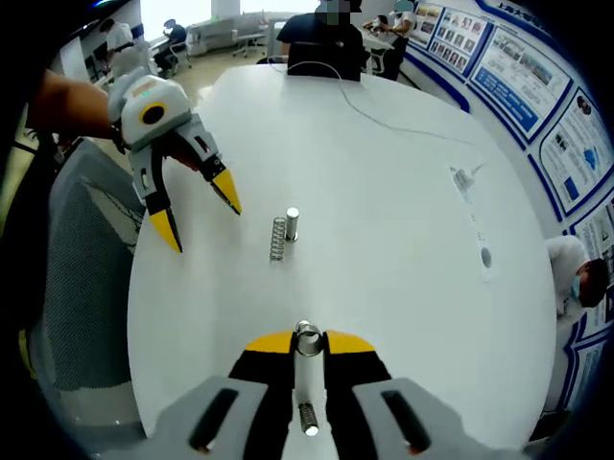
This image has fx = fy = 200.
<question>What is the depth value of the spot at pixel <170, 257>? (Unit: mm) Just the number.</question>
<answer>218</answer>
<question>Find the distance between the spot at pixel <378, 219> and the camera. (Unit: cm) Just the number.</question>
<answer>27.7</answer>
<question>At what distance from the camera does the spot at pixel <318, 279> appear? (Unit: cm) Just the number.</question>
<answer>23.3</answer>
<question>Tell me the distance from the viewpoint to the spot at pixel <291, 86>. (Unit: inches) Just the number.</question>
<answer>16.6</answer>
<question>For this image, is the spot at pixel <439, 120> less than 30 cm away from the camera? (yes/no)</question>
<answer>No.</answer>
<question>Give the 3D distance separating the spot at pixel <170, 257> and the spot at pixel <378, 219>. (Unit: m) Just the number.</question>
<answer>0.291</answer>
